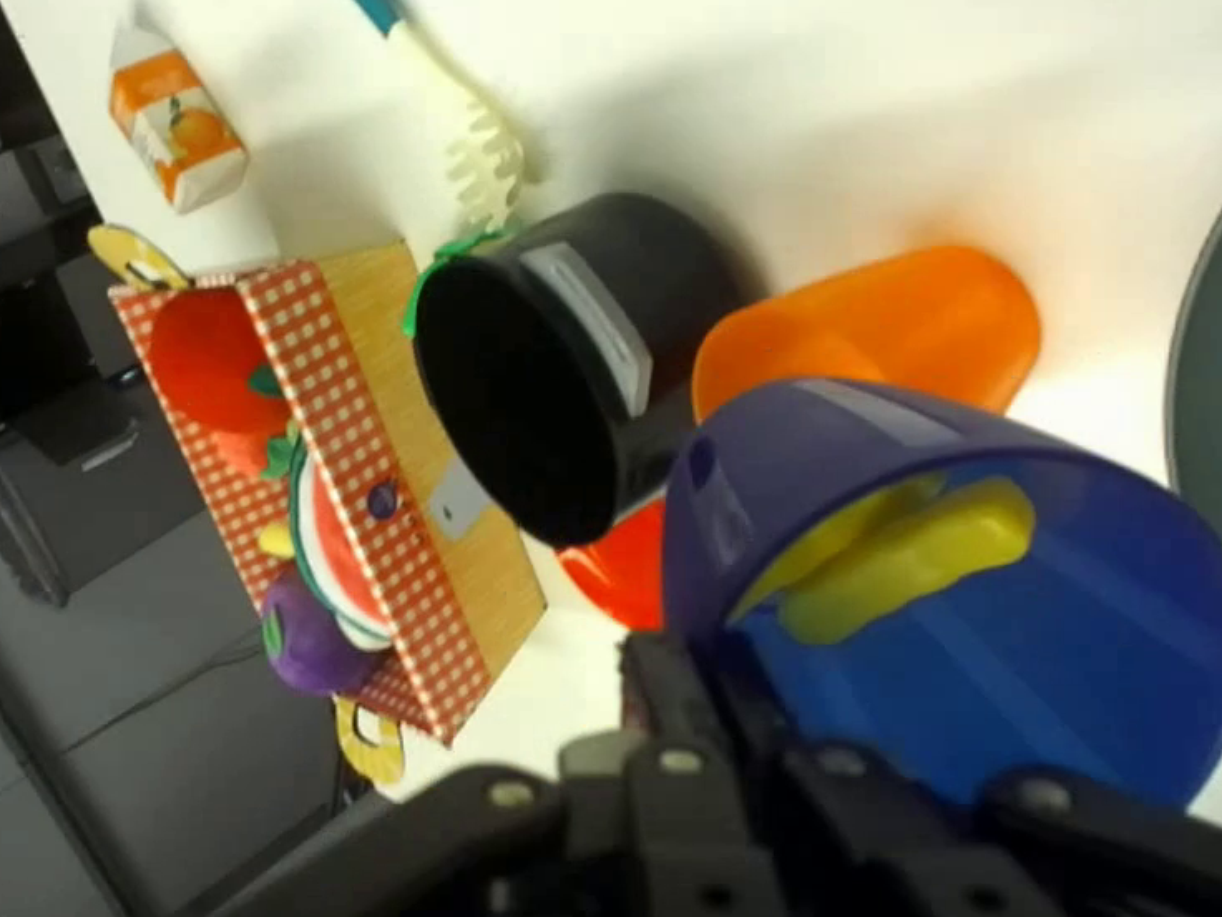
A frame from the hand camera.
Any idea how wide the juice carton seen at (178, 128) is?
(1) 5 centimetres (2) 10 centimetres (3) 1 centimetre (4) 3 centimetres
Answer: 1
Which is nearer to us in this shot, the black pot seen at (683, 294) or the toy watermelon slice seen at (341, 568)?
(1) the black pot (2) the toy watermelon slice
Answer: 1
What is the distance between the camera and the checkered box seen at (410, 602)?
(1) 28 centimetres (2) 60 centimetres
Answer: 2
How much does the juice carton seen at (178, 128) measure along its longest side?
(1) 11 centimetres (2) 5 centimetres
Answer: 1
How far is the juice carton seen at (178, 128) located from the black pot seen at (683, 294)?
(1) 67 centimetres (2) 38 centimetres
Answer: 2
